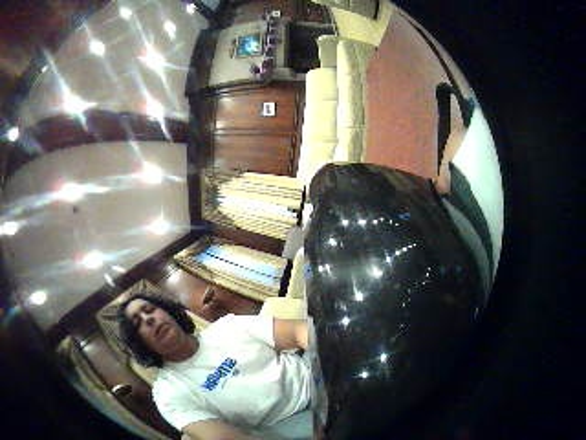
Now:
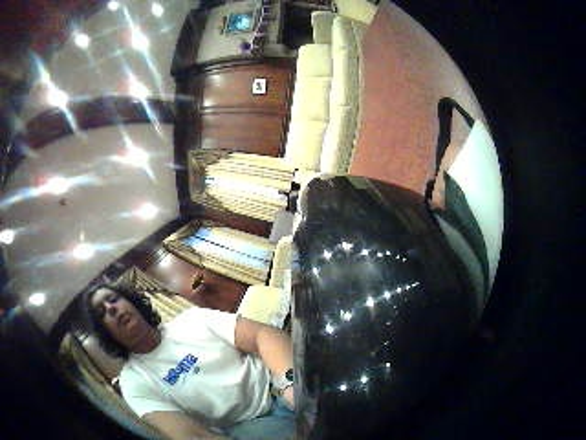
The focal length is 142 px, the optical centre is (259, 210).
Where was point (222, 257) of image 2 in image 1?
[233, 274]
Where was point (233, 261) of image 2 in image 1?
[244, 277]
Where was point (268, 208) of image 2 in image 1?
[280, 226]
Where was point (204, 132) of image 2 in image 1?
[216, 153]
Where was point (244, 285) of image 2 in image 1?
[254, 301]
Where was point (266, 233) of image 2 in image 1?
[278, 251]
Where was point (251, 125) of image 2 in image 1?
[262, 146]
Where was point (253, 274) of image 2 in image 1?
[264, 290]
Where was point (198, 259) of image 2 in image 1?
[209, 275]
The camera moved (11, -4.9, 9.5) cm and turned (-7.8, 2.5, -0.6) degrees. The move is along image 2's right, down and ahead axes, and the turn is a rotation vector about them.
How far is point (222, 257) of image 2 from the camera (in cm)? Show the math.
In image 1: (233, 274)
Lens distortion: small
Without the rotation = (233, 274) rotated by (7.8, -2.5, 0.6) degrees = (227, 252)
Disparity in x = 227 - 222 = 5 px, too small to triangulate
Depth ≈ 314.6 cm
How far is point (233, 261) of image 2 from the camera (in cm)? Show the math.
In image 1: (244, 277)
Lens distortion: small
Without the rotation = (244, 277) rotated by (7.8, -2.5, 0.6) degrees = (238, 255)
Disparity in y = 255 - 261 = -6 px, too small to triangulate
Depth ≈ 310.1 cm
